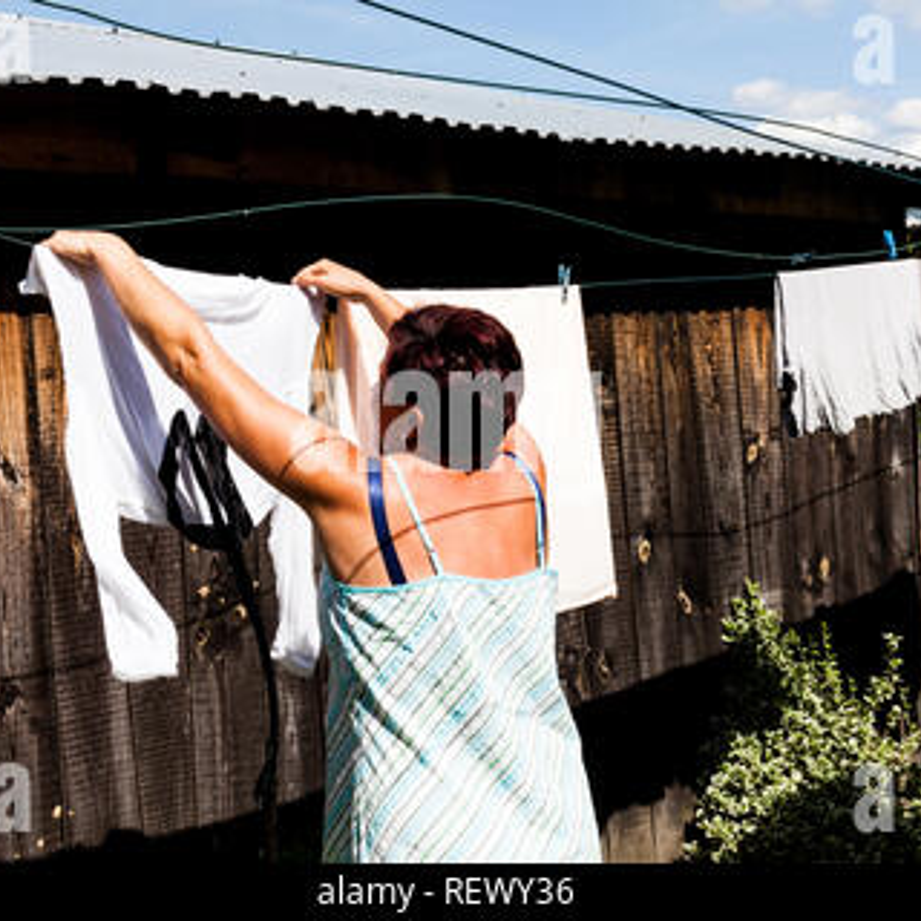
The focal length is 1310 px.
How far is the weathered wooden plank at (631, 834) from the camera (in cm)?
613.7
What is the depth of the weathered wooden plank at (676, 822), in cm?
632.4
